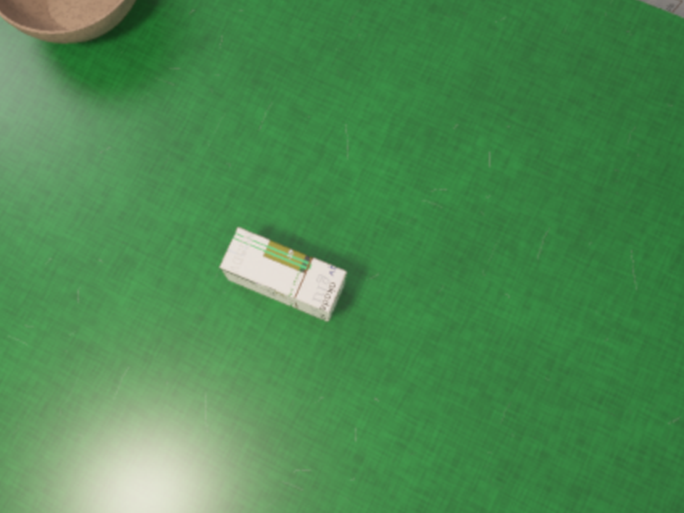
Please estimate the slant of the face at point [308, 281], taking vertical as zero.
90 deg
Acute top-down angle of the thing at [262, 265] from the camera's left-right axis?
22 deg
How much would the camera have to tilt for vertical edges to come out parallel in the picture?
76 deg
